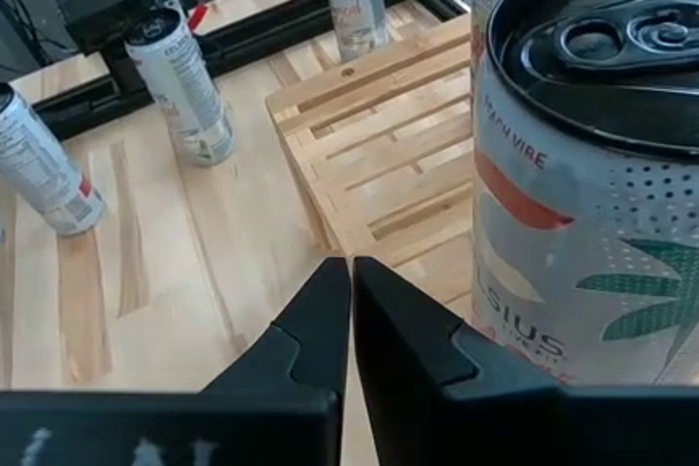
- the silver can at (160, 44) actual length (inches): 6
- estimated depth of the silver can at (160, 44) (inches): 17
- the silver can at (160, 44) span across (inches): 2
